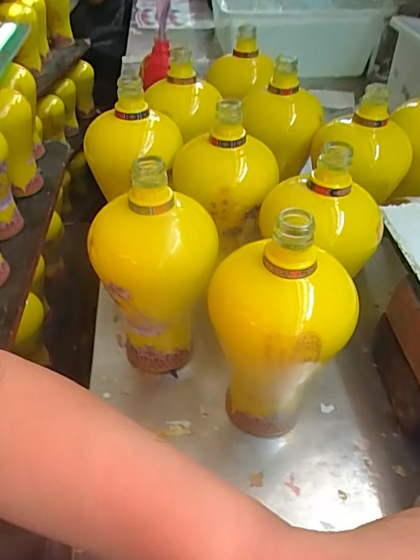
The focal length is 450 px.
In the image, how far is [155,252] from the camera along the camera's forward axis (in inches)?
13.92

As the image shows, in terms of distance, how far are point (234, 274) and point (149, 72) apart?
553 millimetres

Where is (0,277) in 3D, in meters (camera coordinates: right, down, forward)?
(-0.299, -0.003, 0.641)

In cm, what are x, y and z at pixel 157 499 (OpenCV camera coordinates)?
(-2.6, 10.7, 22.0)

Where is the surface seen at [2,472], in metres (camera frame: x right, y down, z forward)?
(-0.118, 0.110, 0.256)

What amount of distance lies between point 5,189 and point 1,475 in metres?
0.508

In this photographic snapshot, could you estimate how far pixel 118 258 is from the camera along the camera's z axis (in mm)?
354

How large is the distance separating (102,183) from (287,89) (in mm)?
237

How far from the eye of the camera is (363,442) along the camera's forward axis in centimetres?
40.4

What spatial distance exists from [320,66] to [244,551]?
103.6 cm

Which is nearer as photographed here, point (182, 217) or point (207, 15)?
point (182, 217)

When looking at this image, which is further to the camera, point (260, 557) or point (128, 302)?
point (128, 302)

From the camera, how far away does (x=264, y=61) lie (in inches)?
24.89

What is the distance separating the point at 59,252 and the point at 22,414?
2.312ft

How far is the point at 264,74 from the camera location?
2.148 ft

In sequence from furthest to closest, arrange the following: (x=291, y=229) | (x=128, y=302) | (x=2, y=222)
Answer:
(x=2, y=222) → (x=128, y=302) → (x=291, y=229)

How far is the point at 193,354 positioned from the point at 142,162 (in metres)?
0.211

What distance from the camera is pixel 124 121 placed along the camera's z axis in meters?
0.452

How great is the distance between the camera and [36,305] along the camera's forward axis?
0.745 metres

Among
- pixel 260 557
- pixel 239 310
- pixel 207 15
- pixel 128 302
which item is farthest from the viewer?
pixel 207 15

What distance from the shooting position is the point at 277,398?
13.68 inches

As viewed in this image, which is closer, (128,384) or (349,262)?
(349,262)

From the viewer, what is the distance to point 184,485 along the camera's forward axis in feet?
0.736
